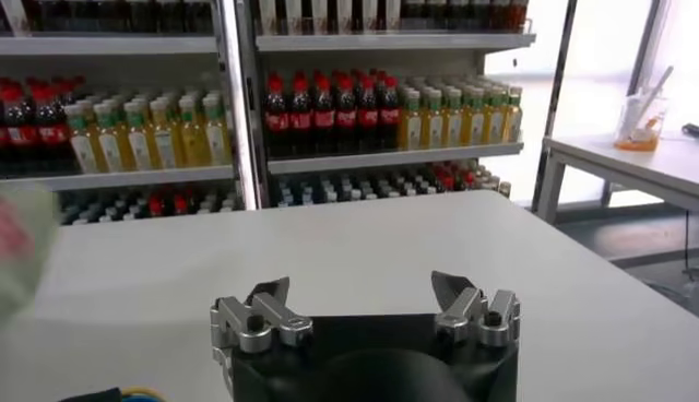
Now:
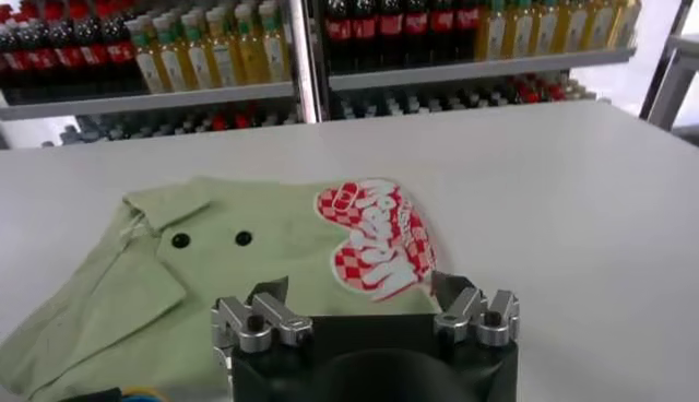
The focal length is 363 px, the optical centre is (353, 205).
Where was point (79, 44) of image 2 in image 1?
[7, 124]
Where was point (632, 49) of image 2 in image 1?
[521, 144]
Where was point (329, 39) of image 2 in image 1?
[268, 129]
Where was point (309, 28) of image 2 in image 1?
[250, 118]
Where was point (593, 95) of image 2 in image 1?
[497, 179]
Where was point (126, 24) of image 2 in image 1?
[63, 108]
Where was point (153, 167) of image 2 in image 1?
[90, 254]
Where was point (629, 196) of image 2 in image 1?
[514, 271]
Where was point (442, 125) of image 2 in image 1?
[369, 211]
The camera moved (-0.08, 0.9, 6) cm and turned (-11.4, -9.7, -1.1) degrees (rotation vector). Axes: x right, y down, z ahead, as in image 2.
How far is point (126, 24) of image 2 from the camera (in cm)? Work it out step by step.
Same point in image 1: (63, 108)
Lens distortion: small
Corrected for the turn = (63, 108) rotated by (11.4, 9.7, 1.1) degrees = (139, 36)
Shift in x = 139 - 126 = 13 px
Pixels from centre = 139 - 353 = -214 px
Depth = (focal length * move right - pixels from centre * move ahead) / shift = (363 * (-0.08) - (-214) * 6) / 13 = (-29.04 - (-1284)) / 13 = 1254.96 / 13 = 96.5 cm
